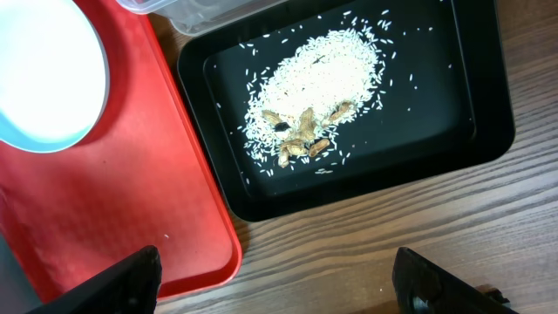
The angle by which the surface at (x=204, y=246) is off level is 0 deg.
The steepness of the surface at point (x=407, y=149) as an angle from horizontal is 2 deg.
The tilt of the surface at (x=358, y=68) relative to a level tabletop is 2 deg.
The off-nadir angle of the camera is 15 deg.
